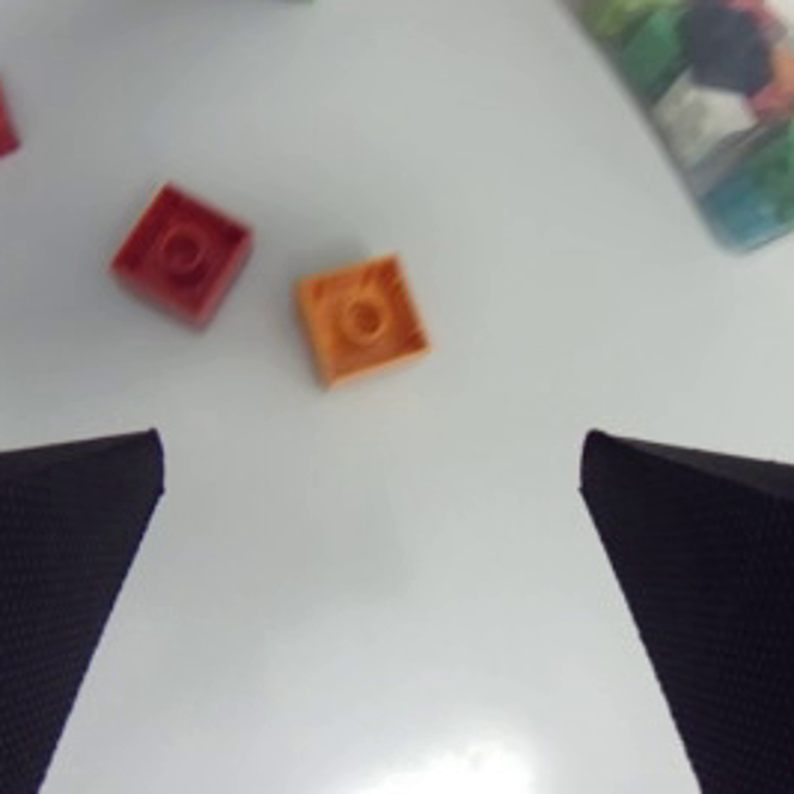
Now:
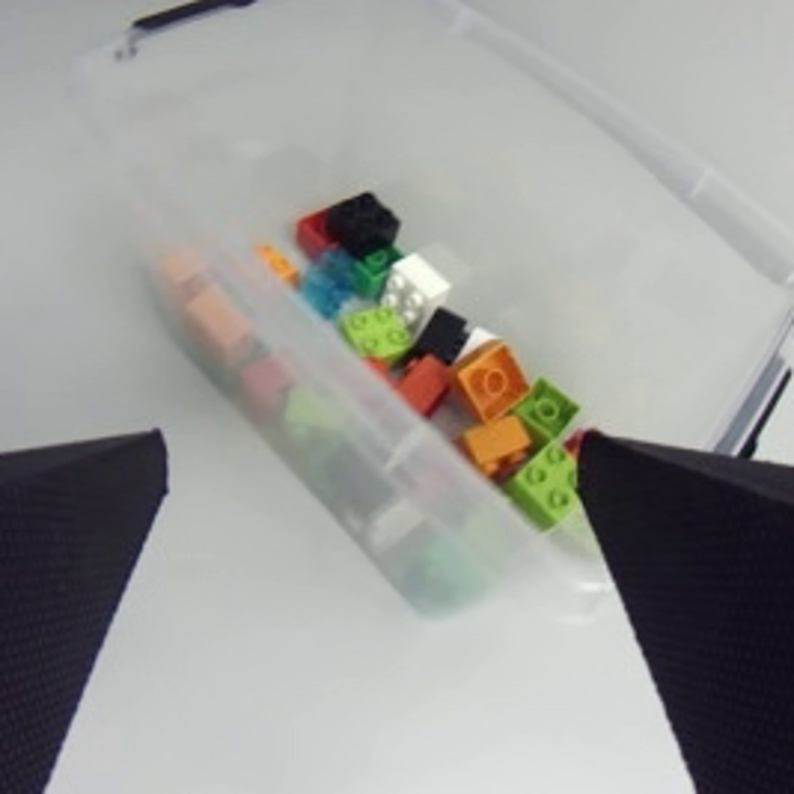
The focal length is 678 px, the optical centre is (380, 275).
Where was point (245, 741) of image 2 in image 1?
[514, 344]
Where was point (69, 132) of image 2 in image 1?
out of view
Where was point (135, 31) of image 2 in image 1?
out of view
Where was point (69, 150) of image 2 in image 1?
out of view
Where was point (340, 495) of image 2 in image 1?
[689, 58]
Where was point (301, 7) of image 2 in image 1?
out of view
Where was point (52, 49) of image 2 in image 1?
out of view
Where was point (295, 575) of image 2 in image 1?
[593, 156]
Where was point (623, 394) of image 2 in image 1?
out of view
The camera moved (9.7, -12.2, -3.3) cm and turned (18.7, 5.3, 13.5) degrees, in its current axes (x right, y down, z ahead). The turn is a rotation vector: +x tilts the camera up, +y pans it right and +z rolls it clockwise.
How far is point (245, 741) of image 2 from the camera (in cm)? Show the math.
Same point in image 1: (514, 344)
Lens distortion: too large to triangulate
Depth by eye ≈ 24.4 cm
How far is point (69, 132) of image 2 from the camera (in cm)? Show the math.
Same point in image 1: out of view, so can't triangulate
Depth by eye ≈ 48.5 cm
